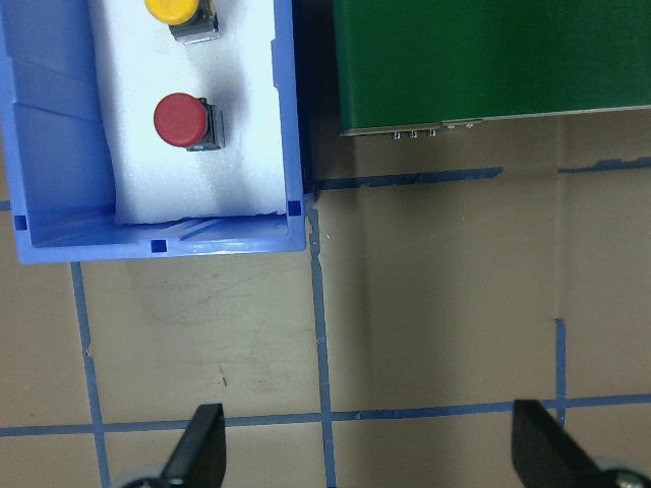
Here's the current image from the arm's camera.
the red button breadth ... 39mm.
